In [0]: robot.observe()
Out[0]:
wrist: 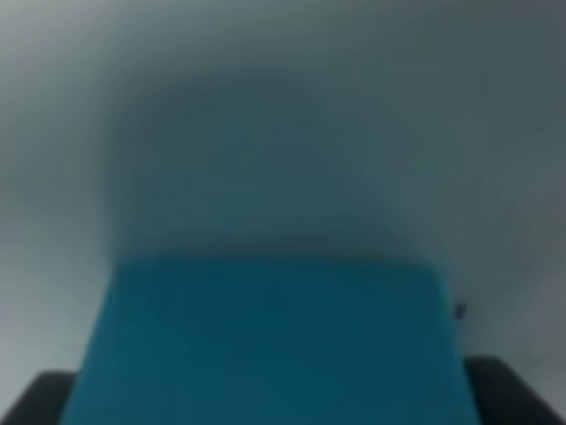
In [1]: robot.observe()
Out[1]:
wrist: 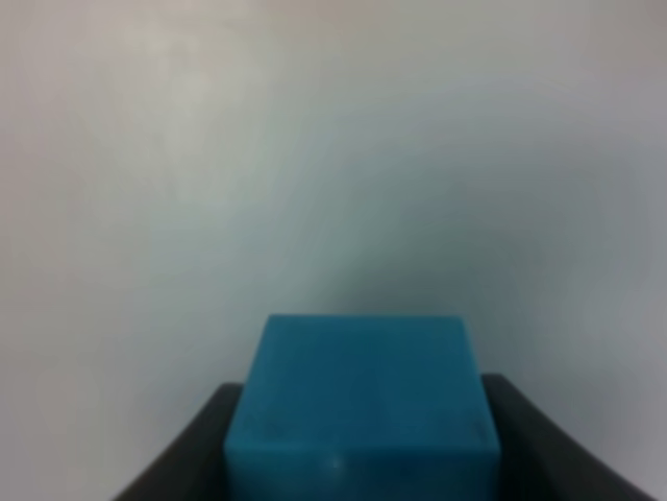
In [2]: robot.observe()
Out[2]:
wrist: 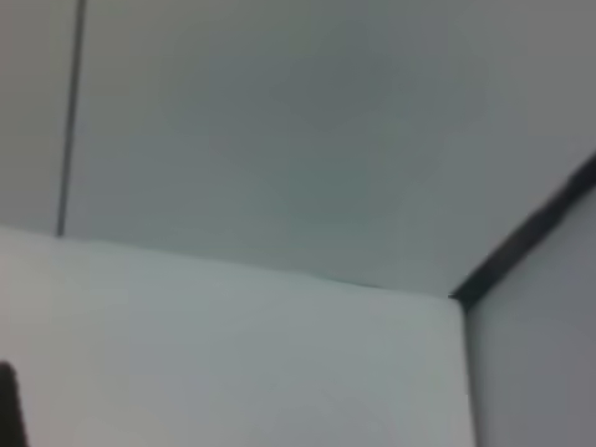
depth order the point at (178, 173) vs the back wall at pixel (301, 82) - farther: the point at (178, 173)
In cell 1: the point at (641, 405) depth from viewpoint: 23.7 centimetres
